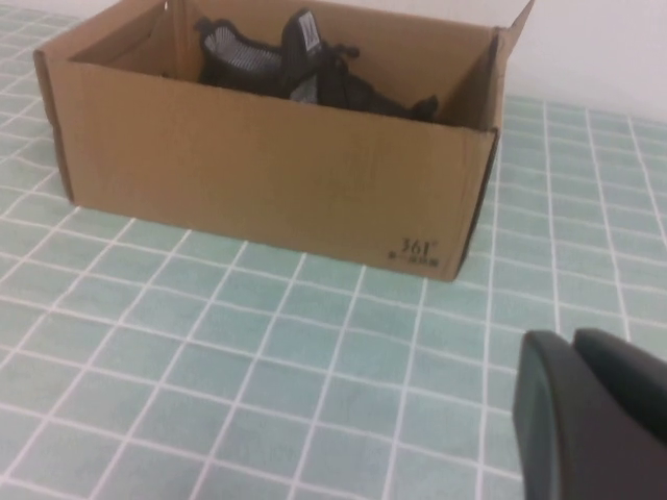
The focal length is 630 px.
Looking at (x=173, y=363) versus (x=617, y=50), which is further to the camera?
(x=617, y=50)

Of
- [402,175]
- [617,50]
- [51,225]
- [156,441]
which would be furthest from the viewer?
[617,50]

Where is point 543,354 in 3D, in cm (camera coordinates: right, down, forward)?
(3.5, 1.5, 10.5)

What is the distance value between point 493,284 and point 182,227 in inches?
9.64

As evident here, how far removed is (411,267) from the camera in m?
0.470

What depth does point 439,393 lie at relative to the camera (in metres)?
0.386

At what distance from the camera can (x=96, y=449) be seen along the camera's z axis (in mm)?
341

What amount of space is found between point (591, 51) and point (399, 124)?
42.5 cm

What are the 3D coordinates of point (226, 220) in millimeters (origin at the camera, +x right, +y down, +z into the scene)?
(-80, -33, 486)

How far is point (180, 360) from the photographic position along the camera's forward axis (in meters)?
0.394

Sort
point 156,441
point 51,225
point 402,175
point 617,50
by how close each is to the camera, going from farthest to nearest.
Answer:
point 617,50
point 51,225
point 402,175
point 156,441

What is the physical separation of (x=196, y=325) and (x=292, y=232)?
0.345ft

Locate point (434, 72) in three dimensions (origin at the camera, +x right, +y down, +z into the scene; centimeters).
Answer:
(9.4, -17.4, 58.1)

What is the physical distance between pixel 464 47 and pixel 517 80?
0.217 metres

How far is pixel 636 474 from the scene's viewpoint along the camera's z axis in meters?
0.073

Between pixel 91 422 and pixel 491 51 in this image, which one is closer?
pixel 91 422

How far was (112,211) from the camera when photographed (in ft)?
1.682

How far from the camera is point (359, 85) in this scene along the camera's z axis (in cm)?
56.3

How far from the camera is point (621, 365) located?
3.97 inches

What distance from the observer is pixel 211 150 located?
447 mm

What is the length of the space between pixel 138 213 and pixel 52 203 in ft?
0.258

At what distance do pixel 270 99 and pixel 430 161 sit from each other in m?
0.111

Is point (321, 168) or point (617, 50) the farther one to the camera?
point (617, 50)
